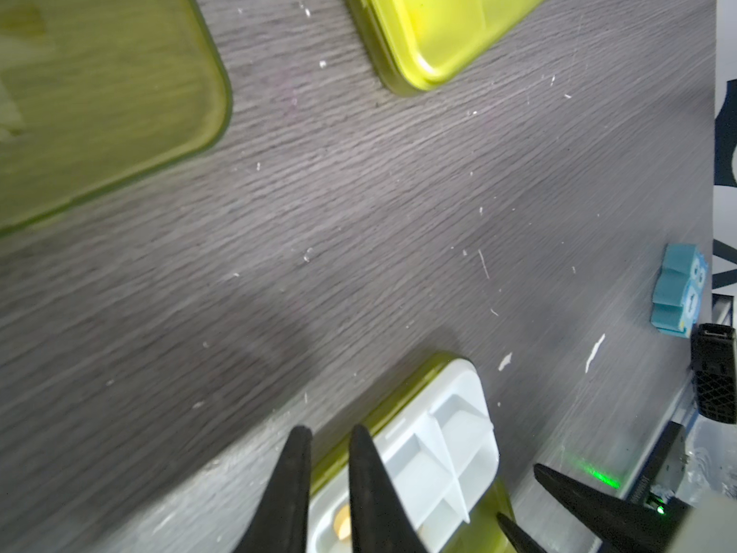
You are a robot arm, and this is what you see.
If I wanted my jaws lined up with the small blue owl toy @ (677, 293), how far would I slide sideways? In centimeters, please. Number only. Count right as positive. 30.1
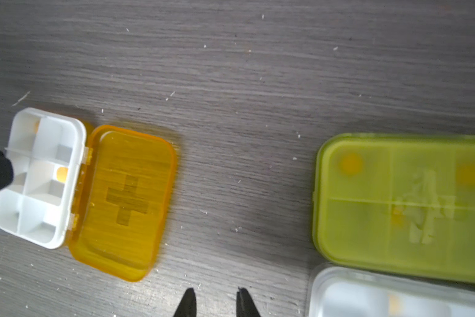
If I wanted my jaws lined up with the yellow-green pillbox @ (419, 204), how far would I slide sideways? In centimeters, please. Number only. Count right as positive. 10.2
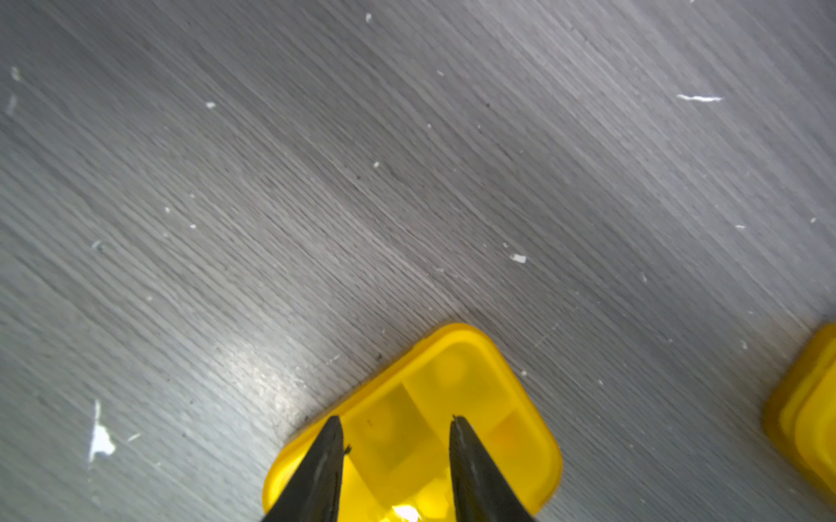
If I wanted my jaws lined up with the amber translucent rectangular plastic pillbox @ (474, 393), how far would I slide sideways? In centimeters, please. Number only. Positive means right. 2.4
